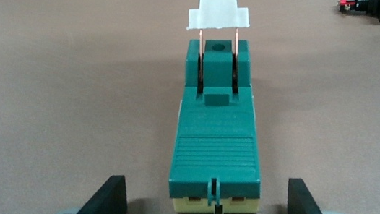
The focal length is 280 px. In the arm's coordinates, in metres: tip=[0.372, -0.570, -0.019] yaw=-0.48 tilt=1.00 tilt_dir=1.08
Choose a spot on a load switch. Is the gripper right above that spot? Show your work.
Load switch: pixel (215, 143)
Spot straight below the gripper: (206, 194)
Gap right in the image ≈ 0.006 m
Gap up in the image ≈ 0.004 m
Image right, in the arm's axes = (cos(yaw), sin(yaw)) = (cos(-0.48), sin(-0.48)) = (0.887, -0.462)
Image up, in the arm's axes = (-sin(yaw), cos(yaw)) = (0.462, 0.887)
Move = gap right · image right + gap up · image up = 0.006 · (0.887, -0.462) + 0.004 · (0.462, 0.887) = (0.007, 0.001) m
Target = tip + move = (0.372, -0.570) + (0.007, 0.001) = (0.379, -0.569) m
Length of the move = √(0.007² + 0.001²) = 0.007 m
Lined up (within 0.02 m)? 0.007 < 0.02, so yes
